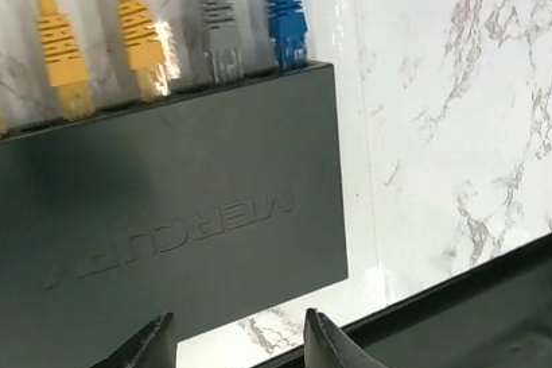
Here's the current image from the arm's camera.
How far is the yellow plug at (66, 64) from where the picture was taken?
Approximately 18 cm.
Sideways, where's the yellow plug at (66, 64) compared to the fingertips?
Estimate: 6 cm to the left.
